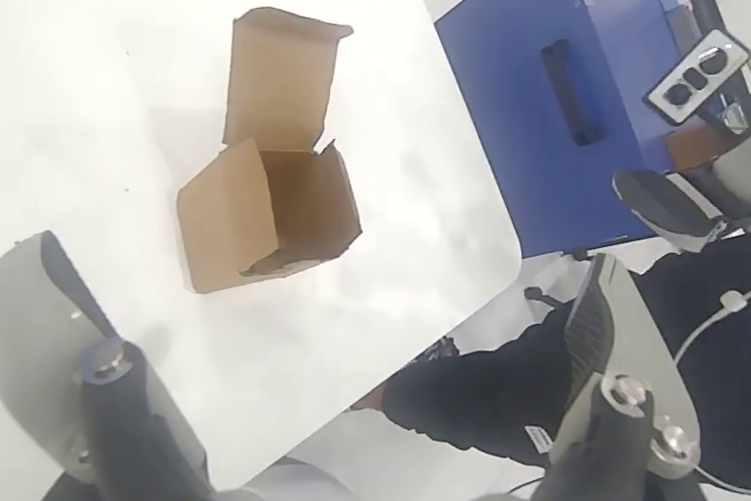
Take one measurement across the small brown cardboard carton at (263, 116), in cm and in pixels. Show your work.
Physical span: about 16.2 cm
Edges: (259, 8), (271, 276)
Span in the image = sqrt((271 - 259)^2 + (276 - 8)^2) = 268 px
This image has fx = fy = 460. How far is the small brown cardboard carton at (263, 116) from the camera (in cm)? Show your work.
Depth = focal length * physical span / span in the image = 460 * 16.2 / 268 = 27.8 cm
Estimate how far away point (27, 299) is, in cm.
7.7
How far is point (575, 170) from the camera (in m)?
0.615
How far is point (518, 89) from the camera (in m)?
0.641
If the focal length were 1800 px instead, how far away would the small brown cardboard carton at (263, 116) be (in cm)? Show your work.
Depth = focal length * physical span / span in the image = 1800 * 16.2 / 268 = 108.8 cm
